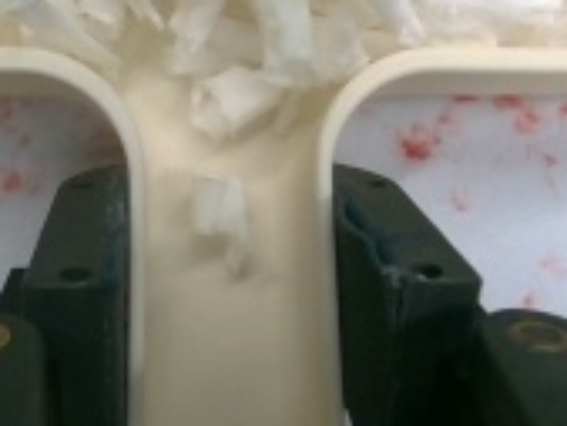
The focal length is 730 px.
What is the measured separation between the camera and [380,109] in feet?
0.385

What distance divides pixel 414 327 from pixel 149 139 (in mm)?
43

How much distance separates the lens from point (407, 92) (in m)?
0.106

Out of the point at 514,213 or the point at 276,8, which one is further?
the point at 514,213

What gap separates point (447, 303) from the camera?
7.5 cm

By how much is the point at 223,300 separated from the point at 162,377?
0.013 metres

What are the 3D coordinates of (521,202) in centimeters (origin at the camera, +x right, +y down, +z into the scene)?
(3.7, -0.1, 12.0)

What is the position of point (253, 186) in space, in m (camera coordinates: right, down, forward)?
(-0.004, -0.003, 0.099)

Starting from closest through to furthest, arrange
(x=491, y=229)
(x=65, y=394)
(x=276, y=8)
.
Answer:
(x=65, y=394) → (x=276, y=8) → (x=491, y=229)

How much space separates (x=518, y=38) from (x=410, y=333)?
48 millimetres

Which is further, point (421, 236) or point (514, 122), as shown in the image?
point (514, 122)

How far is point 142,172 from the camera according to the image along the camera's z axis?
8.9 centimetres

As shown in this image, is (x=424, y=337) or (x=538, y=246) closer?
(x=424, y=337)

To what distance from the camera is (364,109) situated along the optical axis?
116mm

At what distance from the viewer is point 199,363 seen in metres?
0.095

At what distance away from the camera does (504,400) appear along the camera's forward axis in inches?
2.59

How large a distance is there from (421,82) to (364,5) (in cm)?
1.3

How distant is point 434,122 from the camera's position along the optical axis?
0.119 m

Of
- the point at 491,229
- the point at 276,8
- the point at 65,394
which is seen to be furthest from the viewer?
the point at 491,229

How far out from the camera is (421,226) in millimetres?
86

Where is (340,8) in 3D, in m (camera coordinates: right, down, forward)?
(0.007, -0.025, 0.095)
